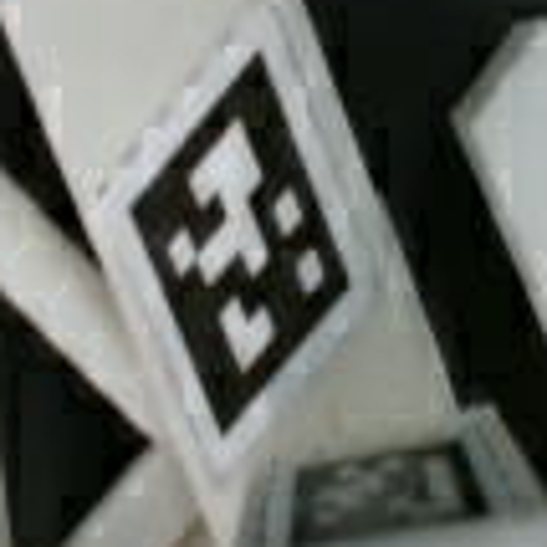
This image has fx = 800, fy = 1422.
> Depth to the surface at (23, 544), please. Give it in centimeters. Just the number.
21
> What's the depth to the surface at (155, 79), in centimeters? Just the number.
10
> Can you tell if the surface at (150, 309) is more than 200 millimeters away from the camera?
no
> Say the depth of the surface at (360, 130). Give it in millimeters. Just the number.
198
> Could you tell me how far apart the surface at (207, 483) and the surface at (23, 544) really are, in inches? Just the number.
5
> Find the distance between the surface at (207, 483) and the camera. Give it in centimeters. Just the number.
10
